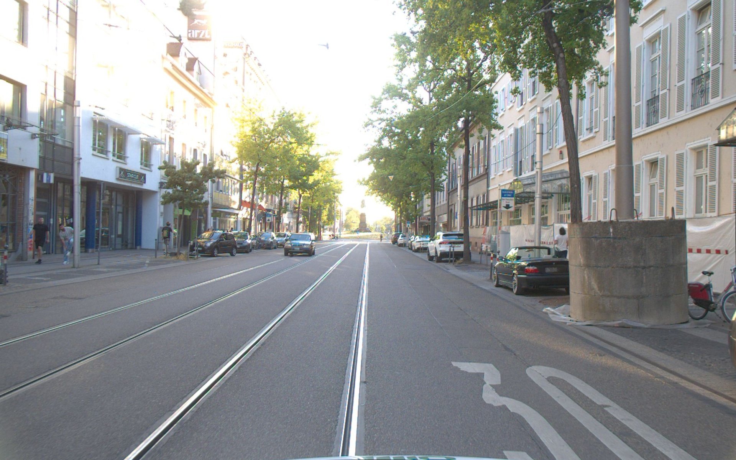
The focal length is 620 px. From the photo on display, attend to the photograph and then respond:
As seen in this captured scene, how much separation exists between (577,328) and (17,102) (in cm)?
2305

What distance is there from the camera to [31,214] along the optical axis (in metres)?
25.0

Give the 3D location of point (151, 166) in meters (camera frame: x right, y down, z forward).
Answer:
(-13.92, -3.55, 38.82)

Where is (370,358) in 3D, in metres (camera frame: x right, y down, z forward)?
(-0.04, 1.51, 7.44)

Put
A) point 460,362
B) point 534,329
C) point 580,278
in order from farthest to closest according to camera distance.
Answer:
1. point 580,278
2. point 534,329
3. point 460,362

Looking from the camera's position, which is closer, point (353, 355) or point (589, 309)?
point (353, 355)

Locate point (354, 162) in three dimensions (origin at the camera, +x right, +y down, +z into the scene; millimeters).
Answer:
(-1566, -4951, 50560)

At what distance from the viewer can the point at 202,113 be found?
49905 mm

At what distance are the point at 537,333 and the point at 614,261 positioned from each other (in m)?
2.65

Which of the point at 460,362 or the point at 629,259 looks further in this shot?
the point at 629,259

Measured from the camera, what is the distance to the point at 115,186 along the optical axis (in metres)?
36.1

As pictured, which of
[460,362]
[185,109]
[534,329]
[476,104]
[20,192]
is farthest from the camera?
[185,109]

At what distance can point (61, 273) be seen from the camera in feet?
66.3

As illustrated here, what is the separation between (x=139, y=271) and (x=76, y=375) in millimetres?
17539

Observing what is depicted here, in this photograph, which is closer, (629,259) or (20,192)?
(629,259)

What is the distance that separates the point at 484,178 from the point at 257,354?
44.5 m

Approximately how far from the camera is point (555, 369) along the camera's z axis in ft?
23.5

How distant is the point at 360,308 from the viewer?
40.6 ft

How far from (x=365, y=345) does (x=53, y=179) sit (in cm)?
2205

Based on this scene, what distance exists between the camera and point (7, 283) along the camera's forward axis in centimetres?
1567

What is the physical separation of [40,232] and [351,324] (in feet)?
62.3

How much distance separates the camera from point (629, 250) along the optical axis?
11.3 meters

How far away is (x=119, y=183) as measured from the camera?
3387 cm
